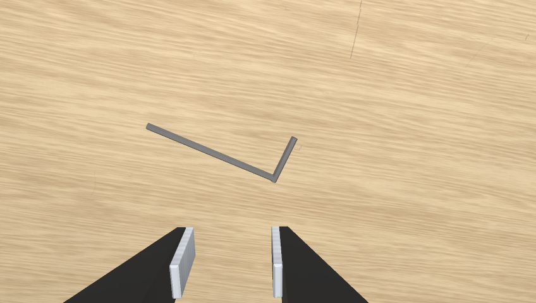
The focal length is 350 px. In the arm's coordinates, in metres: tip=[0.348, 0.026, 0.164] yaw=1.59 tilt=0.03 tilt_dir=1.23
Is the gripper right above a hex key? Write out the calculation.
Hex key: at (227, 158)
Where the gripper would land: (242, 144)
Error right in the picture ≈ -0.009 m
Error up in the picture ≈ -0.007 m
Picture right, in the arm's axes = (cos(yaw), sin(yaw)) = (cos(1.59), sin(1.59)) = (-0.019, 1.000)
Picture up, in the arm's axes = (-sin(yaw), cos(yaw)) = (-1.000, -0.019)
Move = error right × picture right + error up × picture up = -0.009 × (-0.019, 1.000) + (-0.007) × (-1.000, -0.019) = (0.007, -0.009) m
Goal = tip + move = (0.348, 0.026) + (0.007, -0.009) = (0.355, 0.017) m
Distance to move = √(0.007² + (-0.009)²) = 0.011 m
Lined up (within 0.02 m)? 0.011 < 0.02, so yes
